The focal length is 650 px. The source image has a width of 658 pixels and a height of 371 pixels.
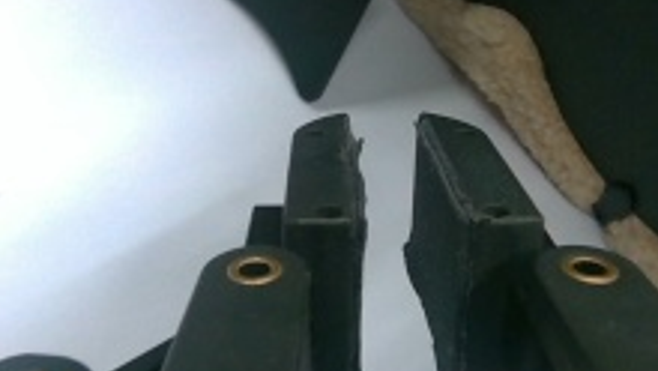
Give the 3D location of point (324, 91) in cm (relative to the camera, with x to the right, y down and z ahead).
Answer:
(-0.1, -2.6, 17.9)

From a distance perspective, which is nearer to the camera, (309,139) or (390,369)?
(309,139)

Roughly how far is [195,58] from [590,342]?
0.138 meters

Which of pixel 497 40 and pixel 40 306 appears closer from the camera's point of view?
pixel 40 306

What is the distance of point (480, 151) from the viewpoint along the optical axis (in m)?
0.100

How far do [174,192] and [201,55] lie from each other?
43 mm

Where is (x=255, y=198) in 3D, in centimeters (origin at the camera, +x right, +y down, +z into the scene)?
(-1.8, 0.3, 15.8)

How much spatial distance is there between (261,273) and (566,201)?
0.130 metres

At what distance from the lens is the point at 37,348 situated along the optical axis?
0.431ft

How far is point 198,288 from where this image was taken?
0.075m

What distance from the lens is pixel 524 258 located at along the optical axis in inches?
3.24

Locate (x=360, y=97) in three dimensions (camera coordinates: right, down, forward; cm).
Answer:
(0.9, -2.4, 18.1)

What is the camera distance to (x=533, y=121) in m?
0.188

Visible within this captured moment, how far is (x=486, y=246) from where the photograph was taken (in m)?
0.083

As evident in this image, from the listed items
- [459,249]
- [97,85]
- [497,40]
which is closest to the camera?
[459,249]

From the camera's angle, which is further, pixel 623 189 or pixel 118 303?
pixel 623 189

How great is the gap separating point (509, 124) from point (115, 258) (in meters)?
0.115

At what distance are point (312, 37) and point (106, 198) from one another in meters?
0.070

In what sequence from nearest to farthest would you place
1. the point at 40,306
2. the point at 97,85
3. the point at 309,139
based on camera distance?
the point at 309,139 < the point at 40,306 < the point at 97,85

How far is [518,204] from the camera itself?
86 mm

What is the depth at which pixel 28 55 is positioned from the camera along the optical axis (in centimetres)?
16.6

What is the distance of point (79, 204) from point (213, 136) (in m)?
0.036

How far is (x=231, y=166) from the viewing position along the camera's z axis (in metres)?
0.162
